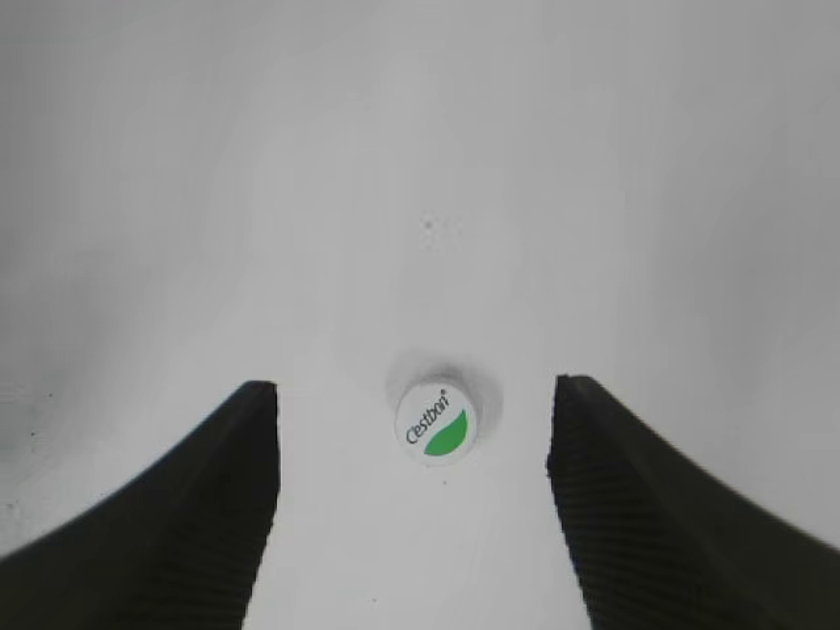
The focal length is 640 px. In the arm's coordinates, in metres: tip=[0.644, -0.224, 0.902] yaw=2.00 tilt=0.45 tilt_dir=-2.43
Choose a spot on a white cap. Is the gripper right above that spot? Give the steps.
White cap: pixel (436, 412)
Spot straight below the gripper: (453, 361)
Offset right in the image ~ -0.006 m
Offset up in the image ~ -0.017 m
Image right, in the arm's axes = (cos(yaw), sin(yaw)) = (cos(2.00), sin(2.00)) = (-0.416, 0.909)
Image up, in the arm's axes = (-sin(yaw), cos(yaw)) = (-0.909, -0.416)
Move = offset right * image right + offset up * image up = -0.006 * (-0.416, 0.909) + (-0.017) * (-0.909, -0.416) = (0.018, 0.002) m
New position = tip + move = (0.644, -0.224) + (0.018, 0.002) = (0.662, -0.222) m
Distance to move = sqrt(0.018**2 + 0.002**2) = 0.018 m
Lined up (within 0.02 m)? 0.018 < 0.02, so yes
